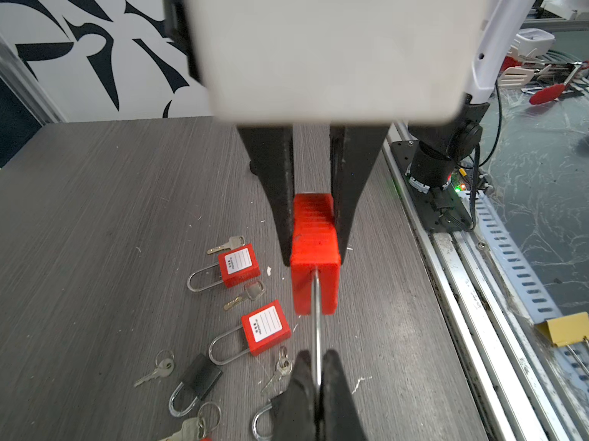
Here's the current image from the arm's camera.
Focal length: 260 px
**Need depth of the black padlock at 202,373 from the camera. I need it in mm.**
263 millimeters

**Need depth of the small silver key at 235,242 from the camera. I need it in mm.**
371 millimeters

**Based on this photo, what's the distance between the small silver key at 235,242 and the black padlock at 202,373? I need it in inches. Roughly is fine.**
6 inches

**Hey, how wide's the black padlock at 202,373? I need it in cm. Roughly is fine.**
3 centimeters

